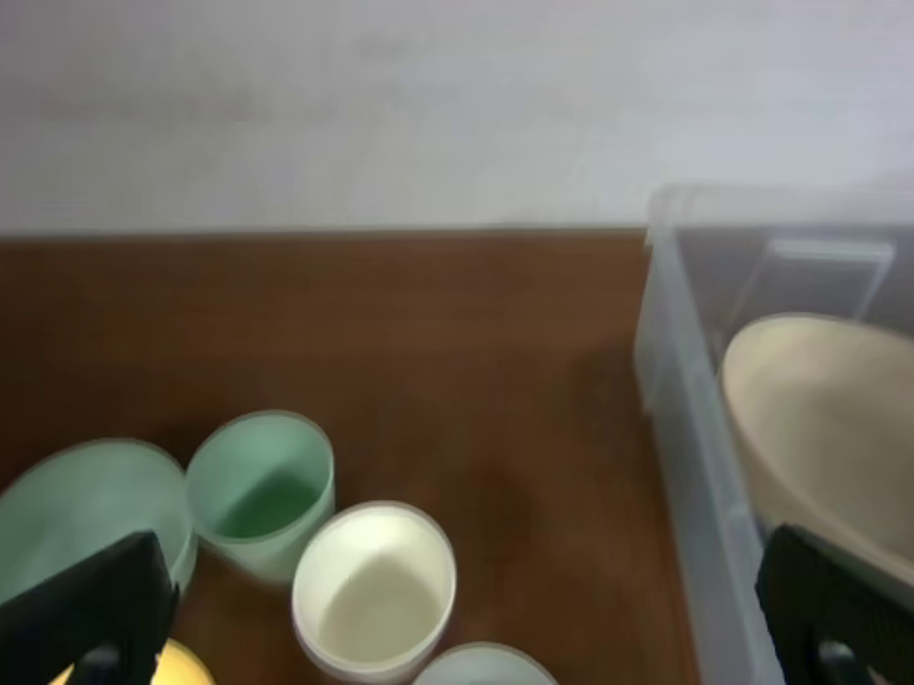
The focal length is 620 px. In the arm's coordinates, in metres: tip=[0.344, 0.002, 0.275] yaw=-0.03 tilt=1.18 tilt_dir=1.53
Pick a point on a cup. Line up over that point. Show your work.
Cup: pixel (261, 472)
Where the gripper would land: below the image
Error right in the image ≈ -0.125 m
Error up in the image ≈ 0.154 m
Image right, in the arm's axes = (cos(yaw), sin(yaw)) = (cos(-0.03), sin(-0.03)) = (1.000, -0.030)
Image up, in the arm's axes = (-sin(yaw), cos(yaw)) = (0.030, 1.000)
Move = error right × image right + error up × image up = -0.125 × (1.000, -0.030) + 0.154 × (0.030, 1.000) = (-0.120, 0.158) m
Target = tip + move = (0.344, 0.002) + (-0.120, 0.158) = (0.224, 0.160) m
Length of the move = √((-0.120)² + 0.158²) = 0.198 m
Lined up before moving (within 0.02 m)? 0.198 ≥ 0.02, so no
